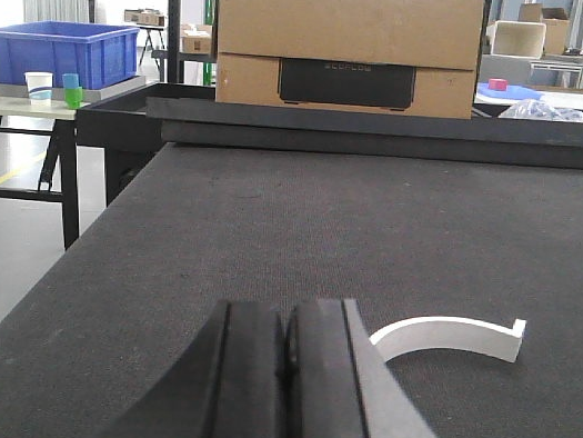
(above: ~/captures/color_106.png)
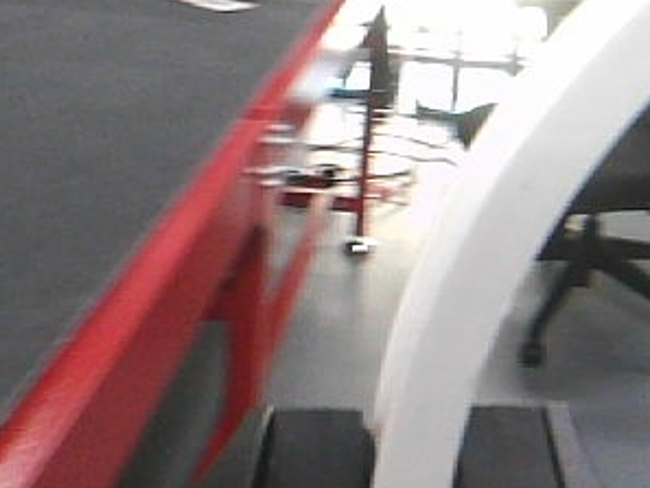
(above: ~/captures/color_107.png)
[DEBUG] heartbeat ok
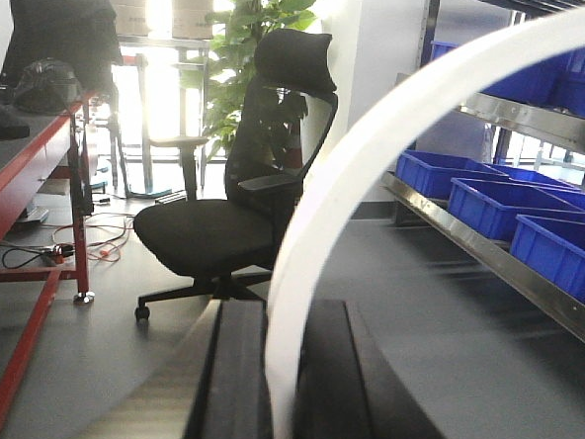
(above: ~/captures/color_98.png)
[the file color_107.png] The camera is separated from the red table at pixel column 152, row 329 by eighty centimetres.
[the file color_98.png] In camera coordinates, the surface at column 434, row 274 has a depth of two hundred thirty-nine centimetres.
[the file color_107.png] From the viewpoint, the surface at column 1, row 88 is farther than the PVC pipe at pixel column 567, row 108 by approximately one hundred fifteen centimetres.
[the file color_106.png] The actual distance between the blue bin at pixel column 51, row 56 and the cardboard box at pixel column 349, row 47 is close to eighty-seven centimetres.
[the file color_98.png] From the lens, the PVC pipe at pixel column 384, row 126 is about eight centimetres away.
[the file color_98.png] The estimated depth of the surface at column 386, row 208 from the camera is two hundred ninety centimetres.
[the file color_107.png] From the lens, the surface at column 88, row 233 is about ninety-one centimetres away.
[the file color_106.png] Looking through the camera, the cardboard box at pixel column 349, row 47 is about ninety-two centimetres away.
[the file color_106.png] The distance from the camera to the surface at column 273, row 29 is ninety centimetres.
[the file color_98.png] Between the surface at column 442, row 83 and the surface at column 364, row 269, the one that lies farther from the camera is the surface at column 364, row 269.
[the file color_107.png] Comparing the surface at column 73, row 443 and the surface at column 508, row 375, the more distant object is the surface at column 508, row 375.
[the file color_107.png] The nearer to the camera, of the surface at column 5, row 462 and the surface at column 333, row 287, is the surface at column 5, row 462.
